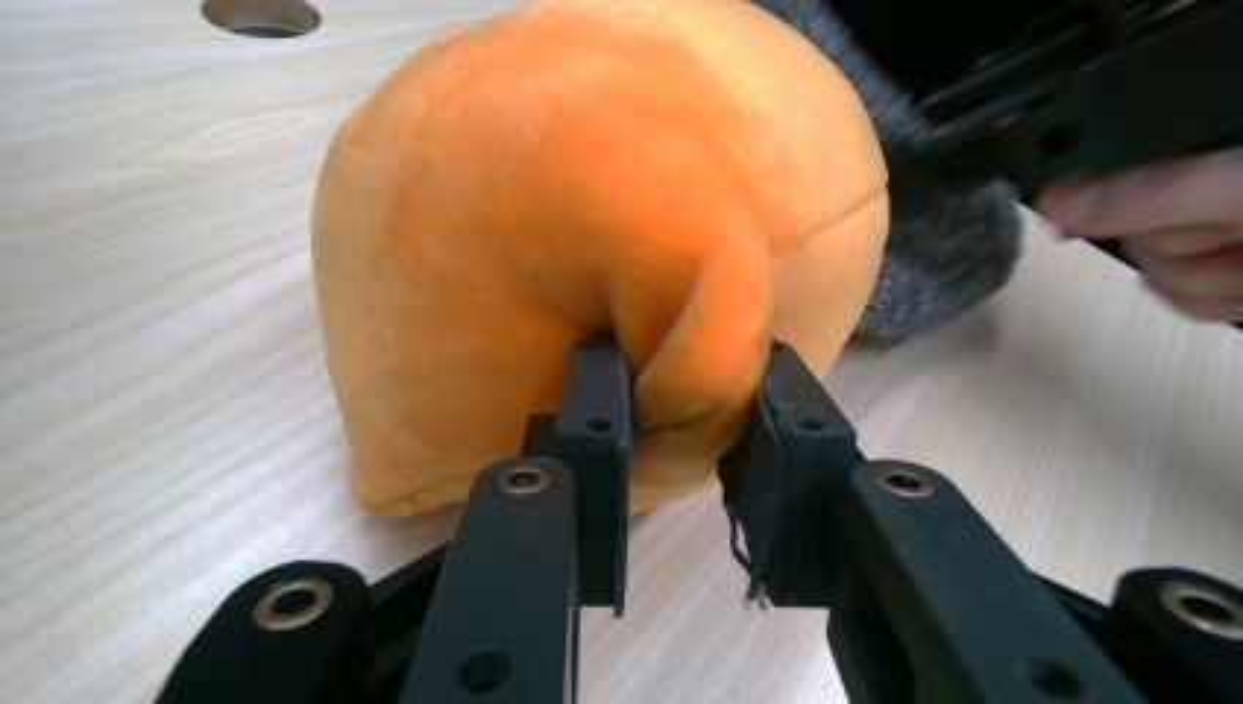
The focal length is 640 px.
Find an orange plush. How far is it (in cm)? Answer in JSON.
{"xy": [605, 168], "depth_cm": 8.5}
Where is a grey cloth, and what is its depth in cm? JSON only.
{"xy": [951, 247], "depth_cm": 21.6}
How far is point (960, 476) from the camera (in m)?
0.21
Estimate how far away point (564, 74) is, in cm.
8.7
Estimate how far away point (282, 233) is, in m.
0.20
